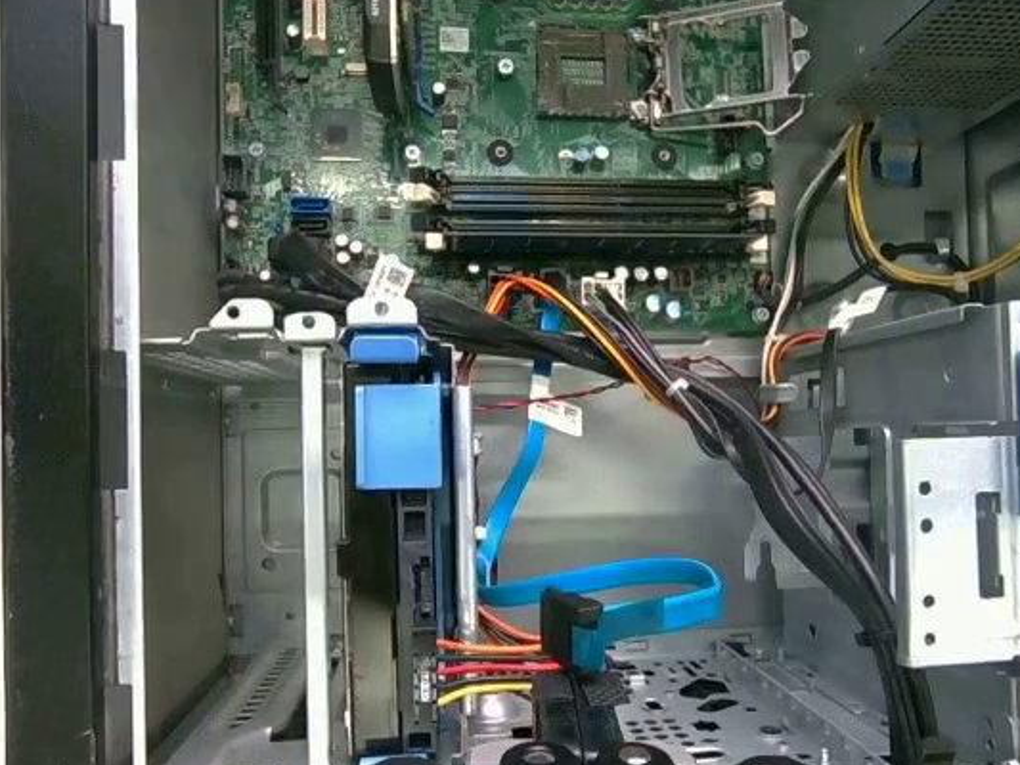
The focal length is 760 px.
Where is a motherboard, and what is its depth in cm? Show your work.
Location: (465, 113)
Edges: (223, 134), (768, 140)
Apparent size = √((768 − 223)² + (140 − 134)²) = 545 px
Actual size ≈ 24.4 cm
Depth = focal length × actual size / apparent size = 760 × 24.4 / 545 = 34.0 cm
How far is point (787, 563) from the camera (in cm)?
30.5
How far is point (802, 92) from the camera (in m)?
0.331
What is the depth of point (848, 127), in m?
0.350
